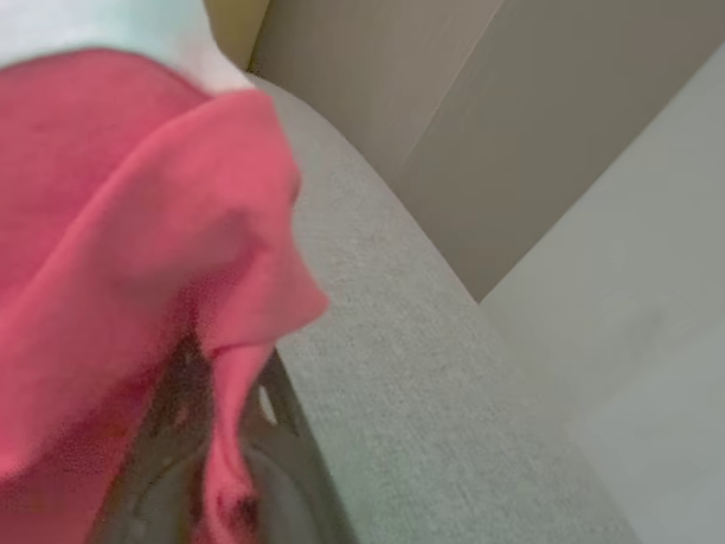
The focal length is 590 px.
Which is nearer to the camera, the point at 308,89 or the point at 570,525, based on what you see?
the point at 570,525

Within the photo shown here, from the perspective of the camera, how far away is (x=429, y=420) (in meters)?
0.221

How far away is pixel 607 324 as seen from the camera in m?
0.585

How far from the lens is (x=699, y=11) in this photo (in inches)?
17.44

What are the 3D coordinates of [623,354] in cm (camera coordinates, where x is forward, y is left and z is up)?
(57.9, -22.5, -7.5)

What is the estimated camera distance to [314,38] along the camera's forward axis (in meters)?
0.451

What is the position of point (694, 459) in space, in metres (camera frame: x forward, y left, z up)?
(0.549, -0.271, -0.157)

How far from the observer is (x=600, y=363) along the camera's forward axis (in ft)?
1.954

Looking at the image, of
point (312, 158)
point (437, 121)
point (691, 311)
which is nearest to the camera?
point (312, 158)

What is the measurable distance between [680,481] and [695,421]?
0.195ft

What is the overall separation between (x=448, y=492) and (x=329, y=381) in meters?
0.053

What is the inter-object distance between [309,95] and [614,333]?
345mm

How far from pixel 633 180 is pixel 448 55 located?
24.6cm

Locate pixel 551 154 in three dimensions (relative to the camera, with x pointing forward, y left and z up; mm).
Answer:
(488, -137, 87)

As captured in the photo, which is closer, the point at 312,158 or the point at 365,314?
the point at 365,314

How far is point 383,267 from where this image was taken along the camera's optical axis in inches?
10.94

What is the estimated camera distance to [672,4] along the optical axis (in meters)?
0.422

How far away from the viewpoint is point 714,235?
1.680 feet

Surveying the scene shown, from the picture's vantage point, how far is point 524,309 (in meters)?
0.639

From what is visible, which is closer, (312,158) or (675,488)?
(312,158)

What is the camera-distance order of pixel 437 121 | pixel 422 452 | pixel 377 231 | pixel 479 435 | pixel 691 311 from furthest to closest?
pixel 691 311, pixel 437 121, pixel 377 231, pixel 479 435, pixel 422 452

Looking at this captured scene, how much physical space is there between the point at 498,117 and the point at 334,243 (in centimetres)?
19.3
